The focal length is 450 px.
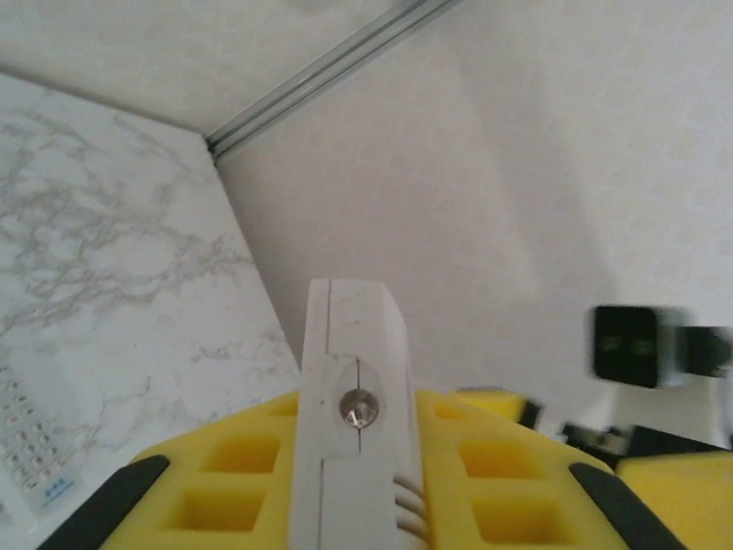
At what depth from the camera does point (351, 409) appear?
0.060 meters

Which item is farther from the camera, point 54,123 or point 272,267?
point 272,267

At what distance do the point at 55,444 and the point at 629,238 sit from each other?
2.199 feet

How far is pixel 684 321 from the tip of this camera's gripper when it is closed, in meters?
0.198

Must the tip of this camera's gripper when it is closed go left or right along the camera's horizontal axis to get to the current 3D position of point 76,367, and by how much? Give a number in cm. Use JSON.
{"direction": "left", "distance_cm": 25.8}

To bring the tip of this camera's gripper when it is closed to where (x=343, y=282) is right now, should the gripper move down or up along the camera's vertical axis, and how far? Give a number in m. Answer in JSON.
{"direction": "up", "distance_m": 0.028}

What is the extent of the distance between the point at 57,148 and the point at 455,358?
573mm

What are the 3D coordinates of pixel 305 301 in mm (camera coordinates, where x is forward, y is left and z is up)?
(759, 101, -49)

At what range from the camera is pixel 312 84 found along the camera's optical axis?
716 mm

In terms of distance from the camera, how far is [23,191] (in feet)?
1.376

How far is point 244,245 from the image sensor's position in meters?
0.711

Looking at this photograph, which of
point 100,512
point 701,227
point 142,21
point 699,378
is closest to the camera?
point 100,512

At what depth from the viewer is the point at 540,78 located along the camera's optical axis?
2.027 ft

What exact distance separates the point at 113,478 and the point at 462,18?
731mm

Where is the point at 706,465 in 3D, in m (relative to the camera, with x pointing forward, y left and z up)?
(0.145, -0.111, -0.063)

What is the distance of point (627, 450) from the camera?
20.9 cm

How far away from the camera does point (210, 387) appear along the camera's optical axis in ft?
1.717

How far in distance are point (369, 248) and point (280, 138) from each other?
249 mm

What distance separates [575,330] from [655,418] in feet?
1.406

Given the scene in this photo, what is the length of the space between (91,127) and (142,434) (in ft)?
1.182

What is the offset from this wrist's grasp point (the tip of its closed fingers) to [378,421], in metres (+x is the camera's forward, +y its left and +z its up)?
(-0.036, -0.001, 0.010)

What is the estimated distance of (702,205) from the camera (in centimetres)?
56.2

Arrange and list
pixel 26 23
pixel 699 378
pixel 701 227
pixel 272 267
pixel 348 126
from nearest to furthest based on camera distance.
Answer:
1. pixel 699 378
2. pixel 26 23
3. pixel 701 227
4. pixel 348 126
5. pixel 272 267

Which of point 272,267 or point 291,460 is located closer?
point 291,460

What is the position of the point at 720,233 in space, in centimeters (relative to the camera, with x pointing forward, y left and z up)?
(55.7, -44.7, 5.0)

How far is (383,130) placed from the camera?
2.302 ft

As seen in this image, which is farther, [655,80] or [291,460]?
[655,80]
